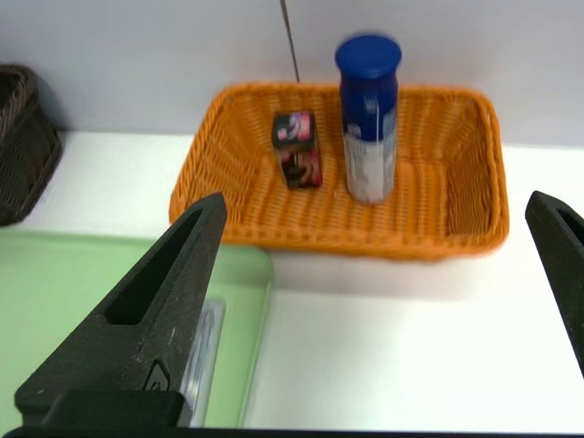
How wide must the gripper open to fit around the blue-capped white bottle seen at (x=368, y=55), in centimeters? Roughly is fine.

About 4cm across.

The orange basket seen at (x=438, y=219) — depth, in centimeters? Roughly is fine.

41cm from the camera.

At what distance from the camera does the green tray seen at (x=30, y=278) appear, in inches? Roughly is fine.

Around 16in.

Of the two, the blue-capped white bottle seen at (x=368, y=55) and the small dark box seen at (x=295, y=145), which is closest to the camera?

The blue-capped white bottle is nearer the lens.

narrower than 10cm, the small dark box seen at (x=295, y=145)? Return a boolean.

true

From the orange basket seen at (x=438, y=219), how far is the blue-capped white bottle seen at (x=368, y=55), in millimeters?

Close to 190mm.

